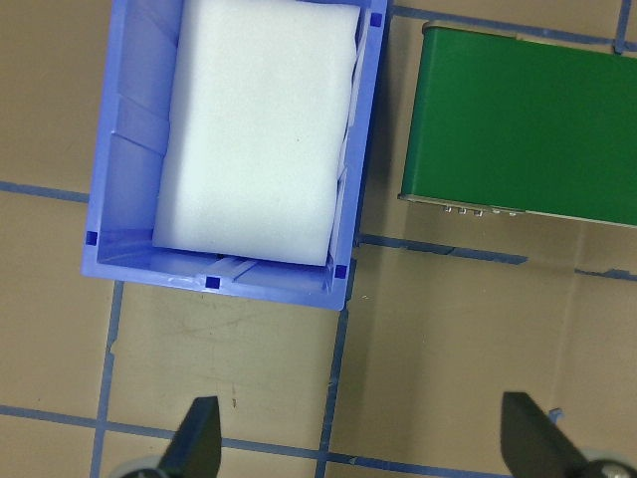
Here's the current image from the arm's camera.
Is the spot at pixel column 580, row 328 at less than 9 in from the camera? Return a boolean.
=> False
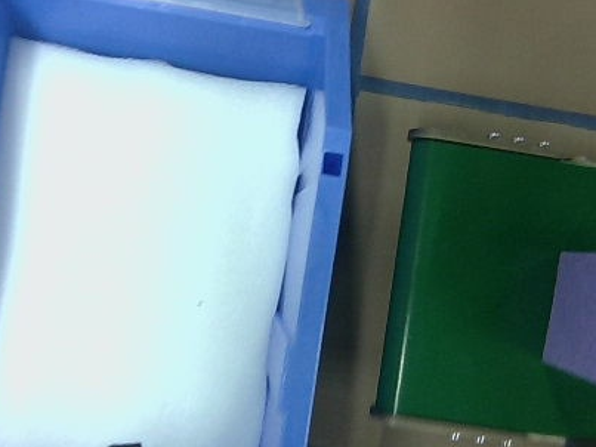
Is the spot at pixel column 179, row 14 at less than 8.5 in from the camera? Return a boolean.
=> False
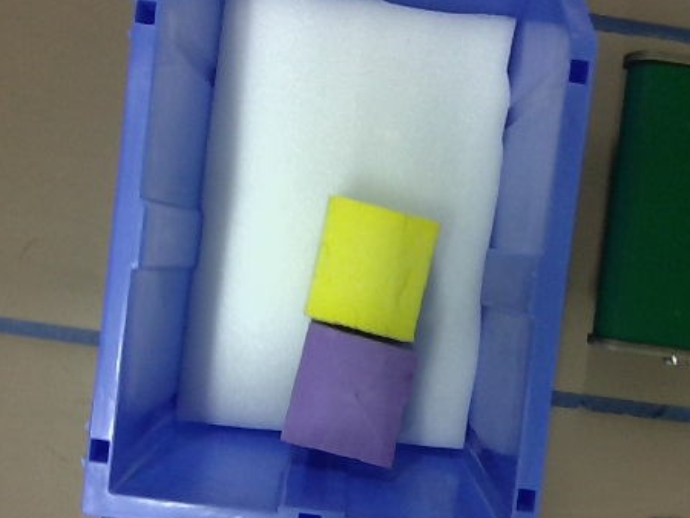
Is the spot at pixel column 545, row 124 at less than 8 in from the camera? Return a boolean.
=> False
